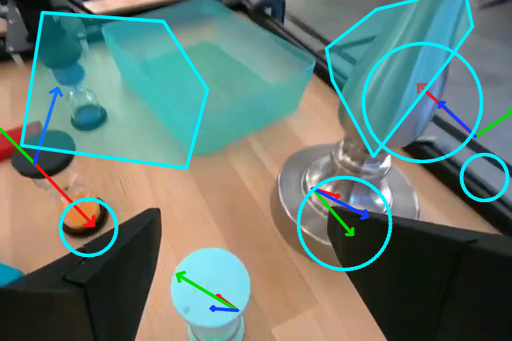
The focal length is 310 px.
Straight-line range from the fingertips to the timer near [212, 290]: seven centimetres.
